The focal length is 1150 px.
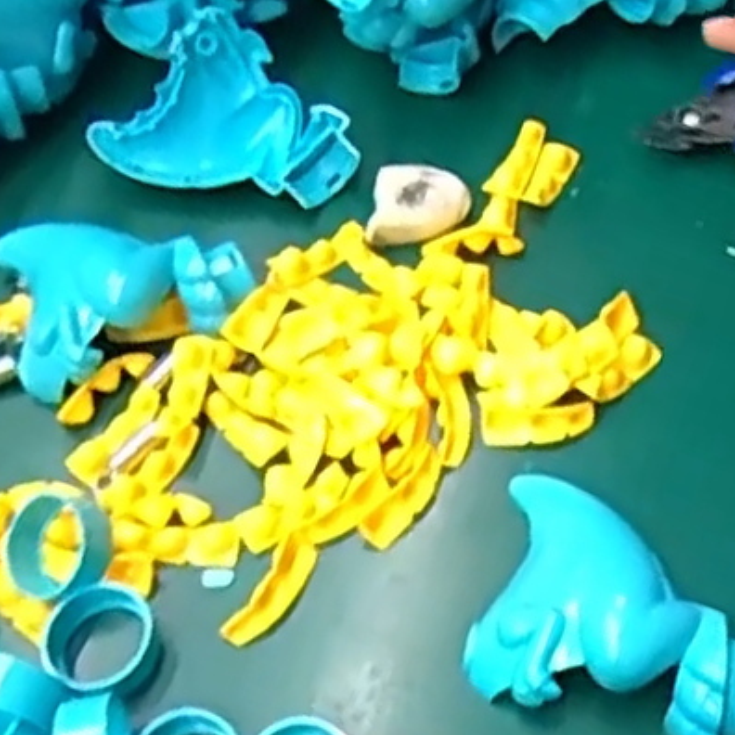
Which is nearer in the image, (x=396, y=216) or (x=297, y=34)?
(x=396, y=216)

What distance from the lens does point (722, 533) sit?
28.9 cm

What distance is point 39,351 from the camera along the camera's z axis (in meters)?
0.319

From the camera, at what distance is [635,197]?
349 mm

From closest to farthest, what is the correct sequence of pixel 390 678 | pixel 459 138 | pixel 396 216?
pixel 390 678 → pixel 396 216 → pixel 459 138

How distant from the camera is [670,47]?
14.43 inches

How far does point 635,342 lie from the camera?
1.033ft

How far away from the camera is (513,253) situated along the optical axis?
1.110 ft

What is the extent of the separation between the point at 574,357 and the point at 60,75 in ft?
0.637

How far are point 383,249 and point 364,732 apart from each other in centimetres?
14.1

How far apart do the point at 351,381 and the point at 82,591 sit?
84mm

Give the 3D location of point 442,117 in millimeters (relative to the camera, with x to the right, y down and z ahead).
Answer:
(25, -83, 377)

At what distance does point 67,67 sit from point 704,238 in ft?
0.691

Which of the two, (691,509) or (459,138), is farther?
(459,138)

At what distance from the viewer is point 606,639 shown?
0.842 feet

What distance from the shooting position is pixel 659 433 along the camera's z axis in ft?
1.004

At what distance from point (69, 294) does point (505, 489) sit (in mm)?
129

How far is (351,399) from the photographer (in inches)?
11.79

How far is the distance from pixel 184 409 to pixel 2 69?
0.434 feet

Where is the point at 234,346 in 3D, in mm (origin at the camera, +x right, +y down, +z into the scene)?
(-36, -6, 319)

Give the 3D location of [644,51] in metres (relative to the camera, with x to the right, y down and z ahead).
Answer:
(0.092, -0.105, 0.370)

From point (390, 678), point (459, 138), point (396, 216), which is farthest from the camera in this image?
point (459, 138)

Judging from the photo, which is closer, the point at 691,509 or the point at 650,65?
the point at 691,509
